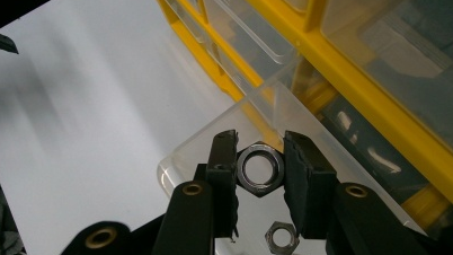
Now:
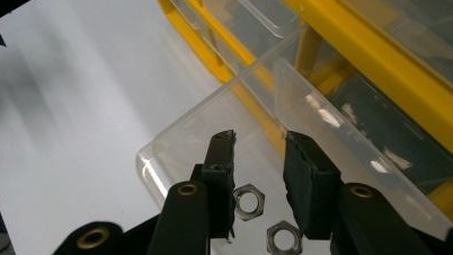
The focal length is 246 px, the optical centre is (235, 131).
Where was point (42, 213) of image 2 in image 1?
[51, 213]
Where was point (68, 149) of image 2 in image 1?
[75, 152]
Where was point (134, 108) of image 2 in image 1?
[139, 114]
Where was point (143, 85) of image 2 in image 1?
[148, 91]
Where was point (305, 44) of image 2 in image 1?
[301, 70]
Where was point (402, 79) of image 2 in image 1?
[377, 108]
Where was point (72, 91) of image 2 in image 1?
[79, 96]
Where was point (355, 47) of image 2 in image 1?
[341, 80]
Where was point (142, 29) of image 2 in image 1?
[147, 38]
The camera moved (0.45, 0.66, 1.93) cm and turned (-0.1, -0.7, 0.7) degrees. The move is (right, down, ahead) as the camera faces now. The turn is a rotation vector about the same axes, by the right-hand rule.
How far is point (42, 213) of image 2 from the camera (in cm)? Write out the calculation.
In image 1: (51, 213)
Lens distortion: small
Corrected for the turn = (51, 213) rotated by (0.1, 0.7, -0.7) degrees = (57, 214)
Shift in x = 57 - 42 = 15 px
Pixels from centre = 57 - 235 = -178 px
Depth = (focal length × move right - pixels from centre × move ahead) / shift = (246 × 0.45 - (-178) × 1.93) / 15 = (110.7 - (-343.54)) / 15 = 454.24 / 15 = 30.3 cm
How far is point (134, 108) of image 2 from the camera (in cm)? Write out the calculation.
In image 1: (139, 114)
Lens distortion: small
Corrected for the turn = (139, 114) rotated by (0.1, 0.7, -0.7) degrees = (142, 115)
Shift in x = 142 - 134 = 8 px, too small to triangulate
Depth ≈ 33.5 cm
